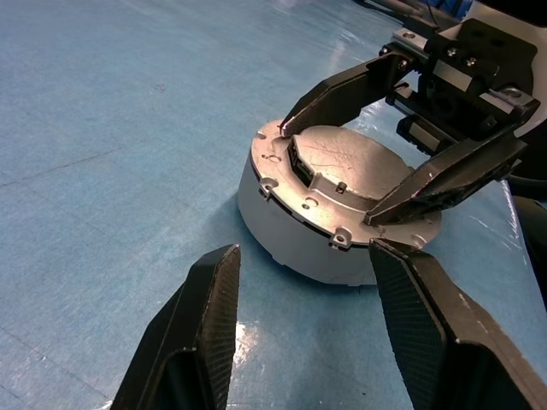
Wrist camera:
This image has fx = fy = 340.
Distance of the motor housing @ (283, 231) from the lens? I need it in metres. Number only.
0.135
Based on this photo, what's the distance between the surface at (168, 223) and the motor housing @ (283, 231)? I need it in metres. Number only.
0.054
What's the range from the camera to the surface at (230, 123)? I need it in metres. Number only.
0.234
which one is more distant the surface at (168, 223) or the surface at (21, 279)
surface at (168, 223)
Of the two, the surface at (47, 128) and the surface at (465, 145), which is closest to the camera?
surface at (465, 145)
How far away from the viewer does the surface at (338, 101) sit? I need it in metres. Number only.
0.163
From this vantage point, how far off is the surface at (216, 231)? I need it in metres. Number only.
0.158
